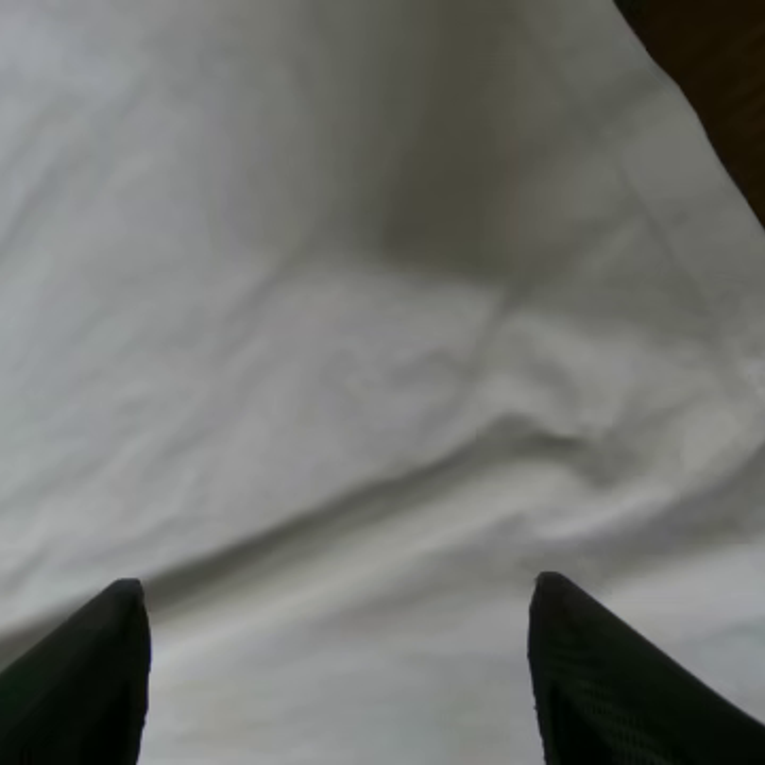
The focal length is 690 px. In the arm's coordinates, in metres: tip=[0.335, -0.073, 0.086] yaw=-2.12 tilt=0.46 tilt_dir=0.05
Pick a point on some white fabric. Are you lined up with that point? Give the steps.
White fabric: at (266, 304)
Spot straight below the gripper: (431, 488)
Gap right in the image ≈ -0.047 m
Gap up in the image ≈ 0.051 m
Image right, in the arm's axes = (cos(yaw), sin(yaw)) = (cos(-2.12), sin(-2.12)) = (-0.522, -0.853)
Image up, in the arm's axes = (-sin(yaw), cos(yaw)) = (0.853, -0.522)
Move = gap right · image right + gap up · image up = -0.047 · (-0.522, -0.853) + 0.051 · (0.853, -0.522) = (0.068, 0.013) m
Target = tip + move = (0.335, -0.073) + (0.068, 0.013) = (0.403, -0.060) m
Length of the move = √(0.068² + 0.013²) = 0.069 m
Lined up (within 0.02 m)? 0.069 ≥ 0.02, so no
